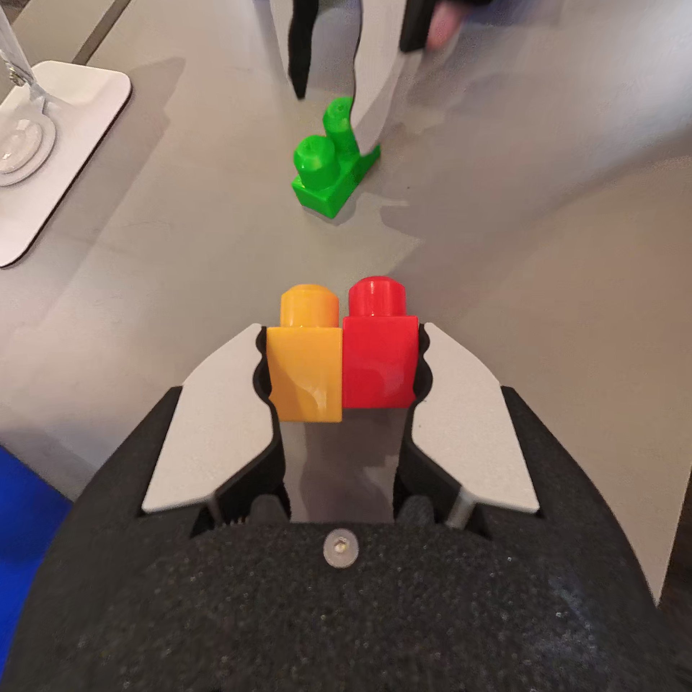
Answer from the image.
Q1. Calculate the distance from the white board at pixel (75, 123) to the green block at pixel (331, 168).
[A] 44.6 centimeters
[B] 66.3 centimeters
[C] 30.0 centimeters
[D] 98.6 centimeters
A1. C

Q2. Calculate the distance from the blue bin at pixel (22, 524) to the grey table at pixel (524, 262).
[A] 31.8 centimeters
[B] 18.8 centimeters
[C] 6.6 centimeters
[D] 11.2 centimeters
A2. A

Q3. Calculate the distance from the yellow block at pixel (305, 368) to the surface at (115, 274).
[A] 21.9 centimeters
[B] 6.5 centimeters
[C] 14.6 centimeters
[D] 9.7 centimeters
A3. A

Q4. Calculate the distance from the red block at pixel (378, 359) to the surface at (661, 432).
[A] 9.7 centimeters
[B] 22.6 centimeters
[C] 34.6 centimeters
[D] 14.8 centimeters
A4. D

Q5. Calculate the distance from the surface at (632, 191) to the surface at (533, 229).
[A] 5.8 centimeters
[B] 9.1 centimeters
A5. A

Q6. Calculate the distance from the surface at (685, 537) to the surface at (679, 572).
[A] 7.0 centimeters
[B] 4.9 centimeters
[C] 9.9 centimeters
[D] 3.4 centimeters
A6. B

